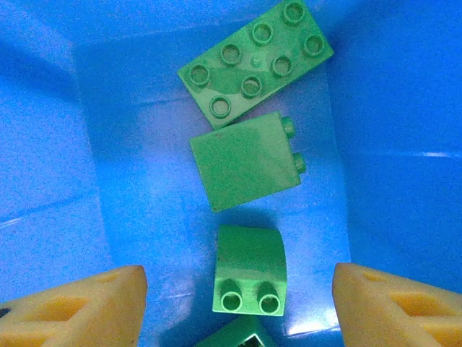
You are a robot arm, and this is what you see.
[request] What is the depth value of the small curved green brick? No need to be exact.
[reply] 0.13 meters.
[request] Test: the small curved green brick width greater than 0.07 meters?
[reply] No.
